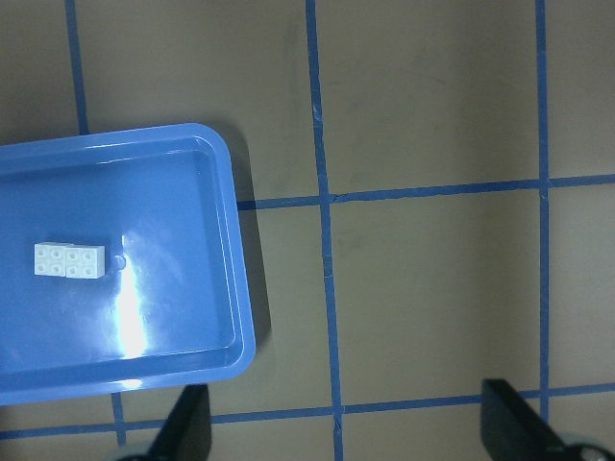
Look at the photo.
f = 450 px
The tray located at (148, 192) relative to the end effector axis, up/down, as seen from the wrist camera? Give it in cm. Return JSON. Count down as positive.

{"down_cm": -6.3}

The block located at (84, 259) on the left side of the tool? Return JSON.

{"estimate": true}

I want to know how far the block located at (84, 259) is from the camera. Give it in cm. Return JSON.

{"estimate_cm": 46.4}

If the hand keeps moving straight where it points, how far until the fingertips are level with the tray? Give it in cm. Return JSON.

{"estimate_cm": 32.4}

